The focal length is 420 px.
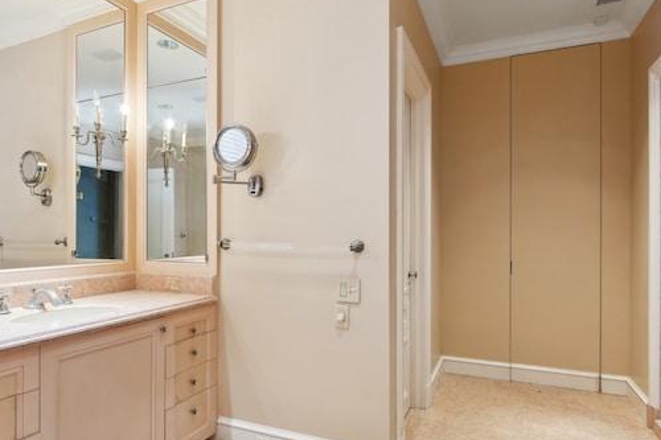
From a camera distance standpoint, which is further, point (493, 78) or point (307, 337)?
point (493, 78)

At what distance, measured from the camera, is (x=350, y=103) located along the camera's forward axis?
2254mm

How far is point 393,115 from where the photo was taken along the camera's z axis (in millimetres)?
2250

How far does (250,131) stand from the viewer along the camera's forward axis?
2349 millimetres

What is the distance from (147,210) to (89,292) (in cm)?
64

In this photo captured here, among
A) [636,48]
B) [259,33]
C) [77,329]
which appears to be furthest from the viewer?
[636,48]

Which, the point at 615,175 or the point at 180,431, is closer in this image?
the point at 180,431

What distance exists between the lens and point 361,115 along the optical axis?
7.31 feet

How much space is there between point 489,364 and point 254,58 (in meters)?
3.15

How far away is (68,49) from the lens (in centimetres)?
248

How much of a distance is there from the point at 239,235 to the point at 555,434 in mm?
2348

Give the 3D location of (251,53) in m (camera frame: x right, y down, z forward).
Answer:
(-0.47, -0.97, 2.51)

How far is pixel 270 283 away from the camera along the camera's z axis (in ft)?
7.82

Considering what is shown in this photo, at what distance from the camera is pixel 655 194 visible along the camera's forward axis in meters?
2.94

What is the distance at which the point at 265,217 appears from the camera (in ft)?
7.92

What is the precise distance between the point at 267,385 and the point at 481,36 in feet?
10.7

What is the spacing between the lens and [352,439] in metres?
2.17

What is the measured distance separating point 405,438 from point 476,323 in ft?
5.18

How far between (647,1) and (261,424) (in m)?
3.72

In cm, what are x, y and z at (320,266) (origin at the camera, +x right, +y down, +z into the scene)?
(-6, 25, 227)

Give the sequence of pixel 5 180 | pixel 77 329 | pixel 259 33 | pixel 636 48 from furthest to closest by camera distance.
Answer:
1. pixel 636 48
2. pixel 259 33
3. pixel 5 180
4. pixel 77 329

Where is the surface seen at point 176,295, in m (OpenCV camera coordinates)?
(-0.93, 0.45, 2.46)

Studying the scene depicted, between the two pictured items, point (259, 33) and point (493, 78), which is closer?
point (259, 33)
